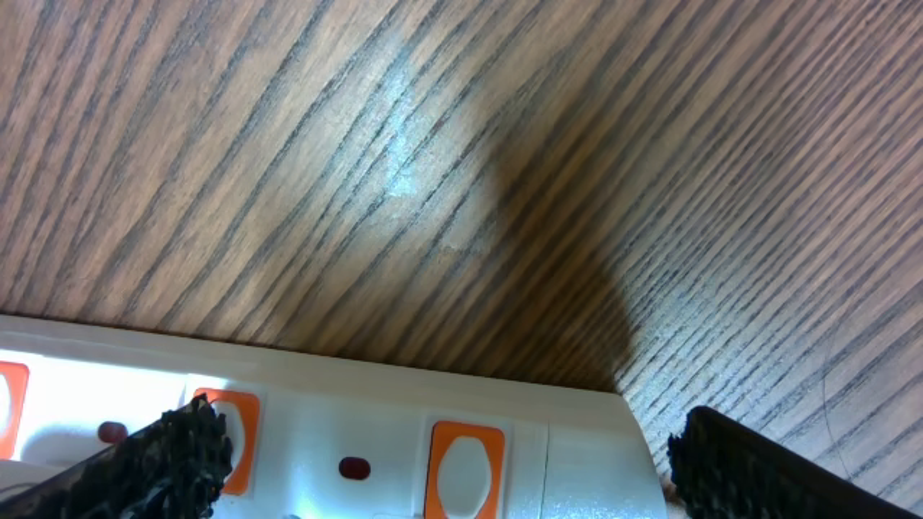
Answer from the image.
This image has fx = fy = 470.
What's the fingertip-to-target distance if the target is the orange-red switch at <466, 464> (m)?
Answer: 0.010 m
